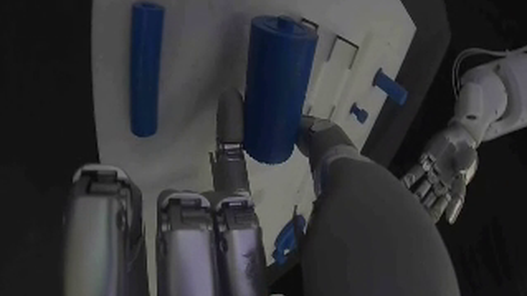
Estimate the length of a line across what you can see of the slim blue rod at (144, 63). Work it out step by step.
Real size ~ 5.2 cm
Edges: (141, 136), (148, 2)
Apparent size = sqrt((148 - 141)**2 + (136 - 2)**2) = 134 px
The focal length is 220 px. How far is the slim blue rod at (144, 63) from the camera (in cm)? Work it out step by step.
Distance from the camera = focal length * real size / apparent size = 220 * 5.2 / 134 = 8.5 cm
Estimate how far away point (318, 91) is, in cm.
17.5
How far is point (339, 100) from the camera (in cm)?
23.7
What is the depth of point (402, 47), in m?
0.278
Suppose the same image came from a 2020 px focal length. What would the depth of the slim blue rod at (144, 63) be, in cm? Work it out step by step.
Distance from the camera = focal length * real size / apparent size = 2020 * 5.2 / 134 = 78.4 cm
